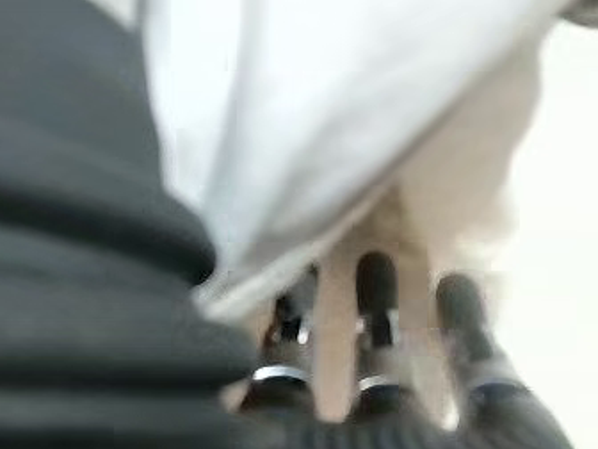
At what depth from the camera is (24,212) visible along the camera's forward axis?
4.5cm

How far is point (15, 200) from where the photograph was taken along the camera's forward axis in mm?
44

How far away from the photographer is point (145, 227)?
0.054 metres

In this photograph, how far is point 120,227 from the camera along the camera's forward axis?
0.173 feet

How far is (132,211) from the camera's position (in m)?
0.053
